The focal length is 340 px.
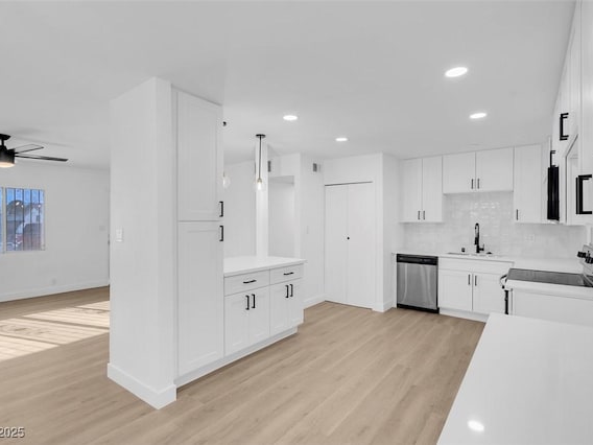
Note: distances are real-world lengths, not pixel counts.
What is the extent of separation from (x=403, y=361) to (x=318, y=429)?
4.62 ft

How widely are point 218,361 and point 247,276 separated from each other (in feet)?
2.73

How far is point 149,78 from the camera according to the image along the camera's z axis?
8.18 ft

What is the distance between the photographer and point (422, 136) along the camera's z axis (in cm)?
411

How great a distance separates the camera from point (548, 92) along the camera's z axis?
2.68 meters

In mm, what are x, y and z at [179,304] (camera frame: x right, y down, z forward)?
(-938, 655, 2703)

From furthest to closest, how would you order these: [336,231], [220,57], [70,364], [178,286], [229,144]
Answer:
[336,231] → [229,144] → [70,364] → [178,286] → [220,57]

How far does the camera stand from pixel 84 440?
217 cm

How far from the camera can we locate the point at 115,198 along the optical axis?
2883mm

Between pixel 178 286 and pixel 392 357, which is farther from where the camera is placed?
pixel 392 357

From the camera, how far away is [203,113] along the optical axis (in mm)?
2891

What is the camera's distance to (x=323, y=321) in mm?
4657

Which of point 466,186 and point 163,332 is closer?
point 163,332

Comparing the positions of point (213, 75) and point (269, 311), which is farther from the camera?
point (269, 311)

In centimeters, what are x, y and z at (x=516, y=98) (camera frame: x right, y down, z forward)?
(188, -106, 286)

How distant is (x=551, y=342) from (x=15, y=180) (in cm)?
774

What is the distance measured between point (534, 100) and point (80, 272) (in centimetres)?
793

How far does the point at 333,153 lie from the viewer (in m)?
5.13

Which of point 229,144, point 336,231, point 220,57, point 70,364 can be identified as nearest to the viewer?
point 220,57

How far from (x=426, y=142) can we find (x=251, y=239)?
11.3 feet

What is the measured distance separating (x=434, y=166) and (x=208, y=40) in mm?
4254

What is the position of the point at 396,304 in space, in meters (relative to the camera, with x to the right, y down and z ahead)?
(1.60, 1.31, 5.38)

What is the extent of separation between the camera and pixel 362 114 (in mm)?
3304
